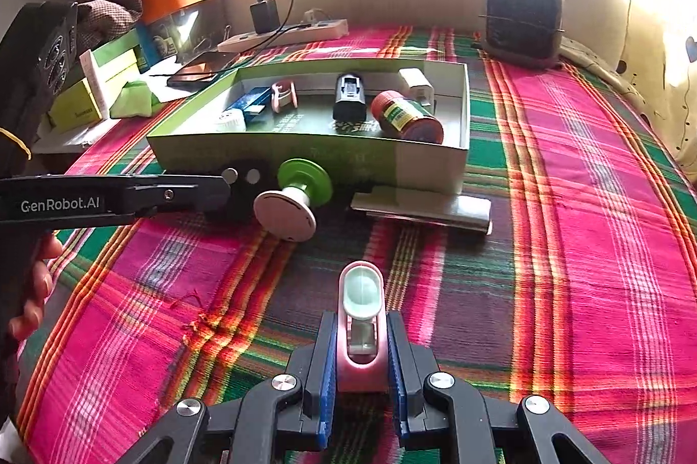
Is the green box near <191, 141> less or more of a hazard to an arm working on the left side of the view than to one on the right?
More.
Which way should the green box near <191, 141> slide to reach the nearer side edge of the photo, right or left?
Left.
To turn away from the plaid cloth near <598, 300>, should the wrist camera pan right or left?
Left.
